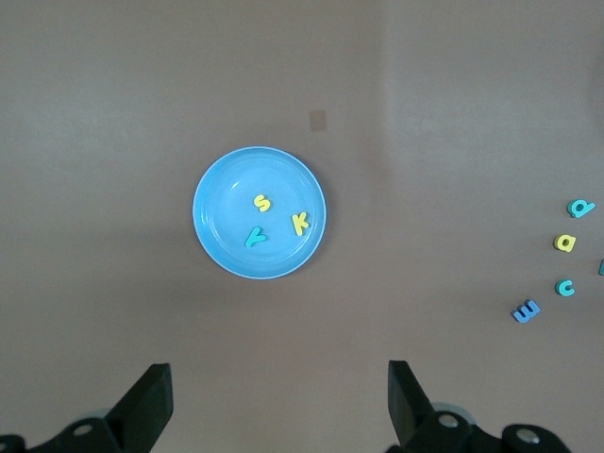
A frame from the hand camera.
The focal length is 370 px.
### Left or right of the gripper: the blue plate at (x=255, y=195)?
left

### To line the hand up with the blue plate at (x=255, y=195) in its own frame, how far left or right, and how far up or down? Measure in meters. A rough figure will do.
left by 0.07; up by 0.08

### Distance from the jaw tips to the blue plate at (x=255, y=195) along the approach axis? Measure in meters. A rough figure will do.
0.40

